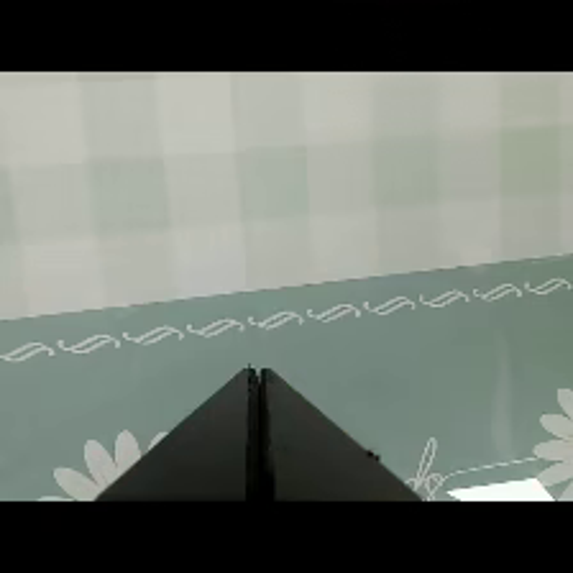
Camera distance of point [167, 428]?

Approx. 36.0 centimetres

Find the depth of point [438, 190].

Approx. 36.6 centimetres

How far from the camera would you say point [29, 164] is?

Approx. 32.1 centimetres

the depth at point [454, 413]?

Approx. 39.4 centimetres

